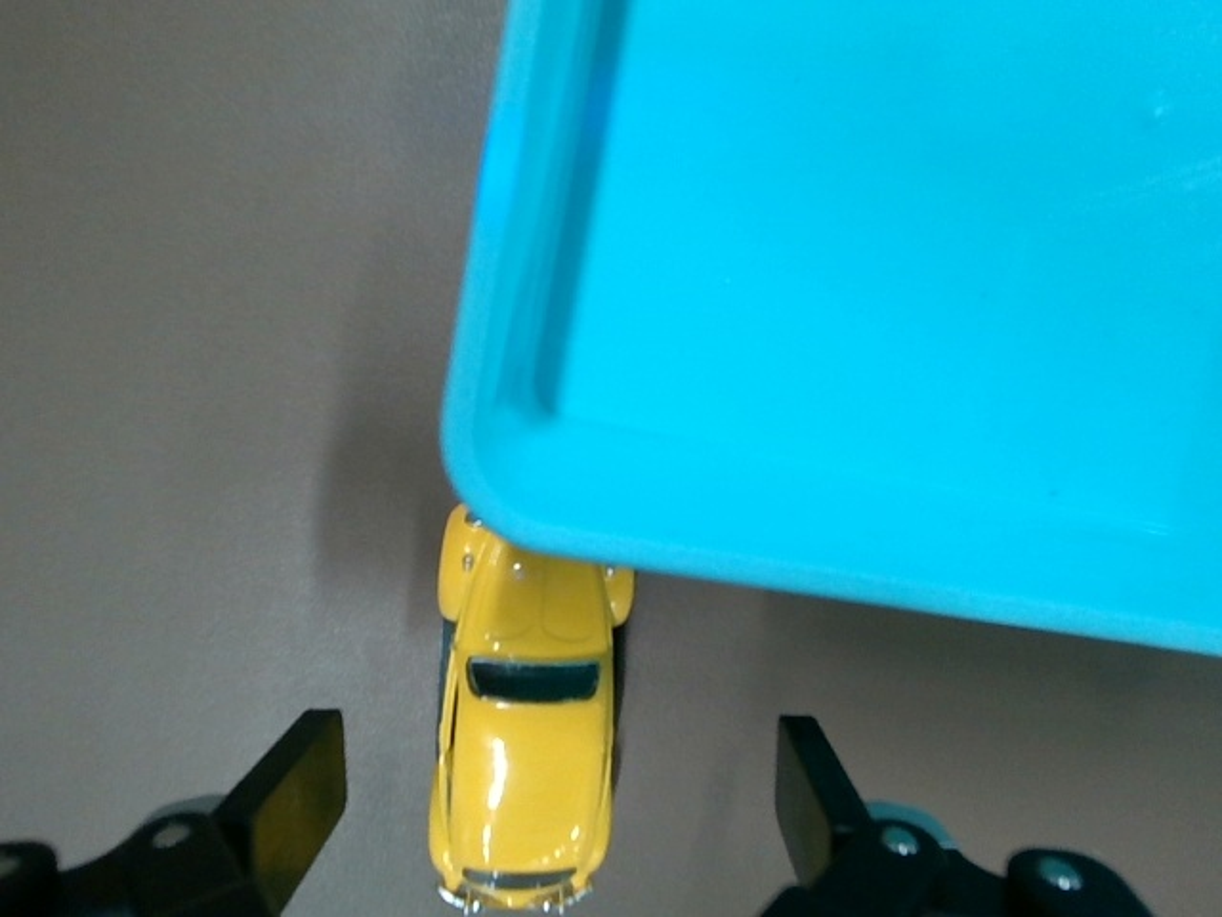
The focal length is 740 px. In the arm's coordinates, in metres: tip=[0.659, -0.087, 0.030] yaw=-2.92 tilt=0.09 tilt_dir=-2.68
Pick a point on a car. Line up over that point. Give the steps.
Car: at (529, 740)
Where the gripper would land: (565, 711)
Offset right in the picture ≈ -0.009 m
Offset up in the picture ≈ -0.006 m
Picture right, in the arm's axes = (cos(yaw), sin(yaw)) = (cos(-2.92), sin(-2.92)) = (-0.976, -0.220)
Picture up, in the arm's axes = (-sin(yaw), cos(yaw)) = (0.220, -0.976)
Move = offset right × picture right + offset up × picture up = -0.009 × (-0.976, -0.220) + (-0.006) × (0.220, -0.976) = (0.007, 0.008) m
Target = tip + move = (0.659, -0.087) + (0.007, 0.008) = (0.666, -0.079) m
Length of the move = √(0.007² + 0.008²) = 0.011 m
Lined up before moving (within 0.02 m)? 0.011 < 0.02, so yes
